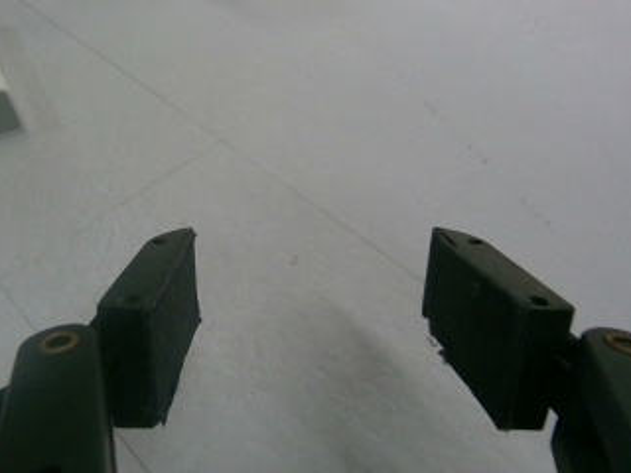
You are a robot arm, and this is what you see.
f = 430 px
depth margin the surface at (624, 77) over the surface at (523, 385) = 0.168 meters
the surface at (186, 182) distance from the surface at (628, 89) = 0.228 meters
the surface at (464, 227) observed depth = 0.159 meters
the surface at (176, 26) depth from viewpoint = 0.216 meters
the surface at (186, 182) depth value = 0.153 meters
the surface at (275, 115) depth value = 0.183 meters
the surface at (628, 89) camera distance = 0.234 meters
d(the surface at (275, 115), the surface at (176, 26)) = 0.086 meters
